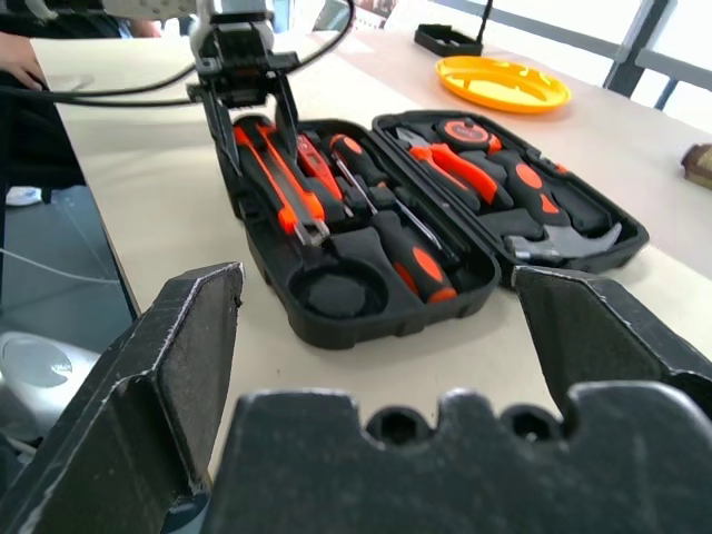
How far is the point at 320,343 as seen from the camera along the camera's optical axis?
243 mm

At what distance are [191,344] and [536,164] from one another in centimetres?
40.0

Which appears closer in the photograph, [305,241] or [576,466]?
[576,466]

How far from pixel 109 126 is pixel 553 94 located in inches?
22.37

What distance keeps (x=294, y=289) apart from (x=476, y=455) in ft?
0.707

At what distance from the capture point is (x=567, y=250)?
1.021 ft

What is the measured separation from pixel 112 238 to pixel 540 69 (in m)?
0.732

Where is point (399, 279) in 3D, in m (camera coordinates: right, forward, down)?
(0.029, 0.267, 0.011)

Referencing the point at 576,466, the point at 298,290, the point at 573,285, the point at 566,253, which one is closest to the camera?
the point at 576,466

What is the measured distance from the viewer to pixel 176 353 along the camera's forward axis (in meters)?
0.063

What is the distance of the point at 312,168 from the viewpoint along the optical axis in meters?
0.352

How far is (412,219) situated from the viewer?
1.064 ft

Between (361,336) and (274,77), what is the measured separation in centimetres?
21.9

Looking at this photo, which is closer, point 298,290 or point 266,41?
point 298,290

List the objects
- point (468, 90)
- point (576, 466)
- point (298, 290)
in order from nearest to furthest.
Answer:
point (576, 466)
point (298, 290)
point (468, 90)

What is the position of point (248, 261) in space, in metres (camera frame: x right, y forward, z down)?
(-0.069, 0.296, 0.000)

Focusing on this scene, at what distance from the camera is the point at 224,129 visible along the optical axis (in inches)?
12.36

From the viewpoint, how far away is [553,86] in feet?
2.078

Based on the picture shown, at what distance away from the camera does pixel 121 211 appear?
0.321 meters

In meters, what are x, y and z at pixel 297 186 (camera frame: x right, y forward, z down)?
(-0.037, 0.305, -0.052)

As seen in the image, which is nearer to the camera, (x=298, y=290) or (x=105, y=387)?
(x=105, y=387)

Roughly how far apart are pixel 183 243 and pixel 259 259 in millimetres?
67

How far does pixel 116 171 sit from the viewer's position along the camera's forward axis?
1.185ft
